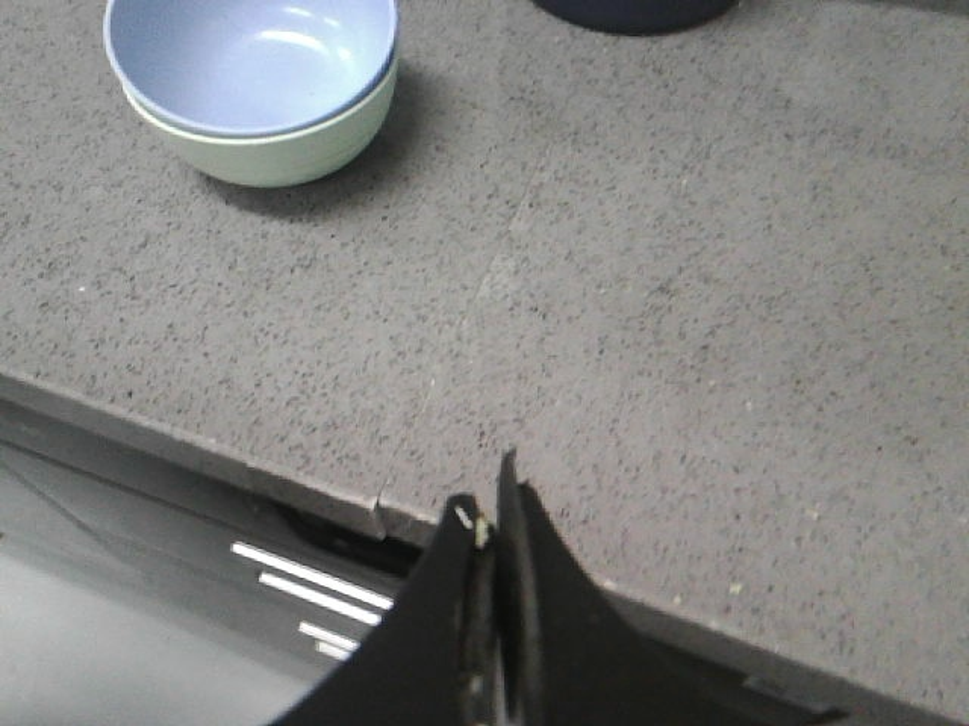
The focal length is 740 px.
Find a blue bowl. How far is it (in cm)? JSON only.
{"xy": [250, 62], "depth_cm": 41.8}
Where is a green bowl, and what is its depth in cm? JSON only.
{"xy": [295, 144], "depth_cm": 33.9}
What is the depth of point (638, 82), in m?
0.440
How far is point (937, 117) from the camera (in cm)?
42.3
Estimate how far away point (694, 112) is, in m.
0.426
